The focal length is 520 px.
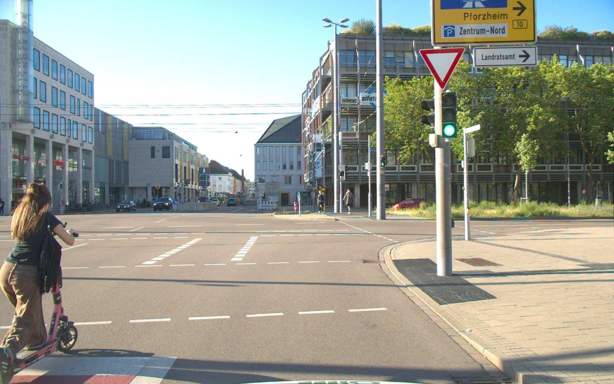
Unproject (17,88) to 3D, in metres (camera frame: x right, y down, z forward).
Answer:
(-34.23, -11.14, 59.94)

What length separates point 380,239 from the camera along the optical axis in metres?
17.3

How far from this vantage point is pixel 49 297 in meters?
4.15

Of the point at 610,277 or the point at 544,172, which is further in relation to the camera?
the point at 544,172

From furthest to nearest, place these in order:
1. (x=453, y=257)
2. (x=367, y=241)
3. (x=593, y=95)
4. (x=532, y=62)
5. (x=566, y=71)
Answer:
1. (x=593, y=95)
2. (x=566, y=71)
3. (x=367, y=241)
4. (x=453, y=257)
5. (x=532, y=62)

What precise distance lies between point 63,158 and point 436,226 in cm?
6520

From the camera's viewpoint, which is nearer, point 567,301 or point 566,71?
point 567,301

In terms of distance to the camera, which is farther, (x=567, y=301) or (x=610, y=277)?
(x=610, y=277)

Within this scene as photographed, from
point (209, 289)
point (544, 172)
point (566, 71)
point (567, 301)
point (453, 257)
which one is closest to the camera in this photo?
point (567, 301)

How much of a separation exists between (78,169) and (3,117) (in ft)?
68.8

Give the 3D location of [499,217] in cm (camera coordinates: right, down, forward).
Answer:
(1015, 145, 2788)

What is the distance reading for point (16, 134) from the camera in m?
61.5

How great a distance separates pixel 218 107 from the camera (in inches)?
1272

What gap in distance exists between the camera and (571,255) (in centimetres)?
1209

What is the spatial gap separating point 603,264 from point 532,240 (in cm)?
590

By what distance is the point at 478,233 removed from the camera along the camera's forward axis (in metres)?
20.2

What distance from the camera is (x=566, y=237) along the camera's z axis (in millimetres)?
17050

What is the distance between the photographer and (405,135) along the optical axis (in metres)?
57.2

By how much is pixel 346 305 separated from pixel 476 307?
69.3 inches

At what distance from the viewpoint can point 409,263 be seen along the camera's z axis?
449 inches

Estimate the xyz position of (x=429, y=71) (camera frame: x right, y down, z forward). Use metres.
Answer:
(2.27, -2.16, 10.00)

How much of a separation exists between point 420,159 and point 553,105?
55.9 ft

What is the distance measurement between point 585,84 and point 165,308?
196ft
